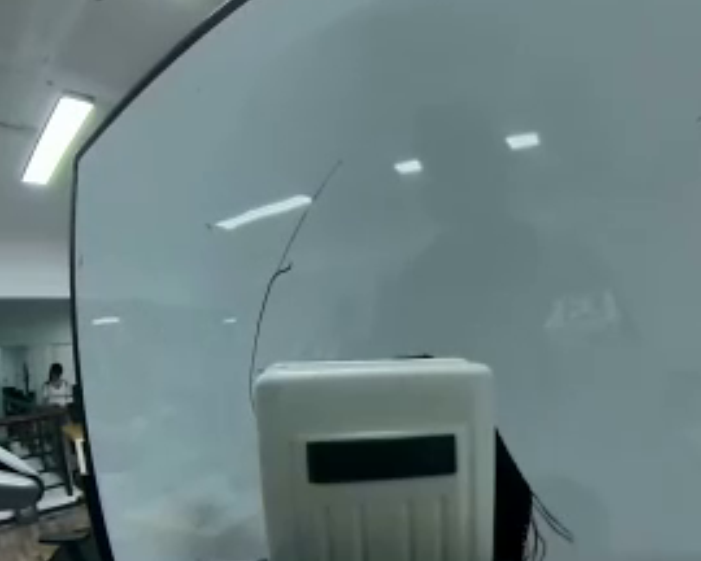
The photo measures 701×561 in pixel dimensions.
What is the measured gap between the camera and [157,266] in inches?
17.93

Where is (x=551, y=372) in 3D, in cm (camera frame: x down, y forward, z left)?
(5.0, 20.6, -11.7)

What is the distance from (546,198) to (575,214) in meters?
0.019

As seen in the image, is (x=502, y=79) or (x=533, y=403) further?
(x=502, y=79)

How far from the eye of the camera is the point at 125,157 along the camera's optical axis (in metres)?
0.541

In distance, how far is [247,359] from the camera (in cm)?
34.9

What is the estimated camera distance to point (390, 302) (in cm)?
27.2

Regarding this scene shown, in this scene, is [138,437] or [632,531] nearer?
[632,531]

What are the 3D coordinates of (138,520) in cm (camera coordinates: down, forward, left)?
(33.7, 47.0, 32.3)

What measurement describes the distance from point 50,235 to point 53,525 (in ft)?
10.273

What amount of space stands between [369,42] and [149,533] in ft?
2.102

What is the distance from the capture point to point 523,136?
0.234 m

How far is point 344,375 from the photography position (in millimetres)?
79

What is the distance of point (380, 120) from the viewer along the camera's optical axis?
29.5cm

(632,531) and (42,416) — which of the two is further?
(42,416)

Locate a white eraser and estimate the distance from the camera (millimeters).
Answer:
(377, 554), 70 millimeters

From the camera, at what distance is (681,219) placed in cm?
17.7
